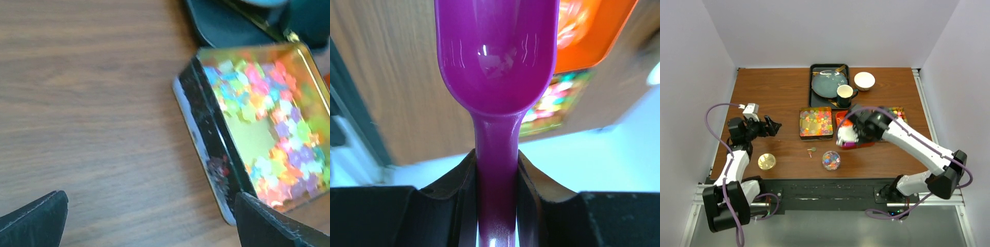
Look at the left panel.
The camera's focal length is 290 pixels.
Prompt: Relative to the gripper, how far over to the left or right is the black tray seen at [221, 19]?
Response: Right 8.3 cm.

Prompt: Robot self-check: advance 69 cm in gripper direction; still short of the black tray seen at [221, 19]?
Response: No.

